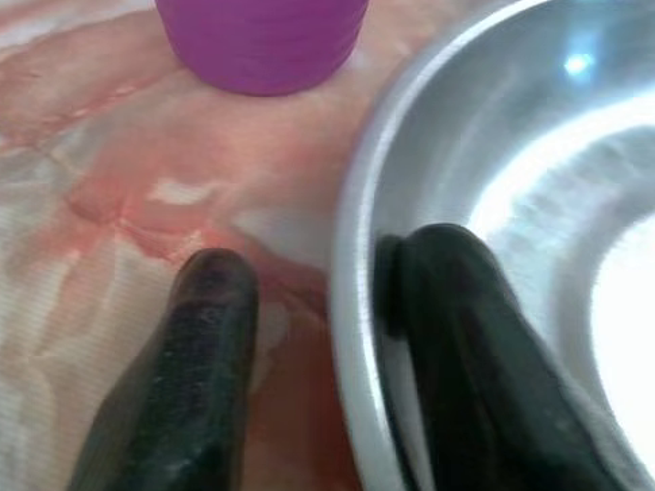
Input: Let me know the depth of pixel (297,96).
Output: 15.4 cm or so.
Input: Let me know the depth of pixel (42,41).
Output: 16.0 cm or so.
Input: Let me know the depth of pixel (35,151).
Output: 13.7 cm or so.
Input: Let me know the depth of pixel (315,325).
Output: 11.7 cm or so.
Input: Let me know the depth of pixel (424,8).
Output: 18.2 cm or so.
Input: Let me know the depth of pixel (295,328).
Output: 11.6 cm or so.
